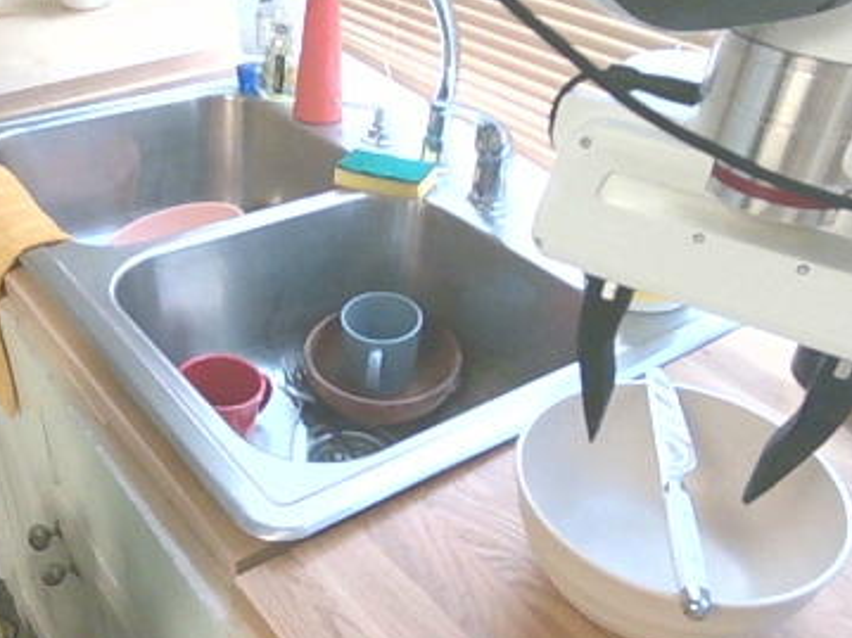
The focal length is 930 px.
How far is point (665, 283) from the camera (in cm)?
43.6
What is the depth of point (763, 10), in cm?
30.5
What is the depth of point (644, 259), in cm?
43.5
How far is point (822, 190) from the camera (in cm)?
37.6
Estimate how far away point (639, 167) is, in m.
0.420
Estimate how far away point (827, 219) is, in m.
0.387
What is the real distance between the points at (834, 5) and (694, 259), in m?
0.130
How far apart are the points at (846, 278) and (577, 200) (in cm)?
11.7
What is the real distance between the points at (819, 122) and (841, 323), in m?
0.098
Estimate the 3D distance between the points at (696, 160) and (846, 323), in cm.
9.5
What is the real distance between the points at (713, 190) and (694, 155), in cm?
1.9
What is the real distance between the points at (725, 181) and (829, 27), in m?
0.075
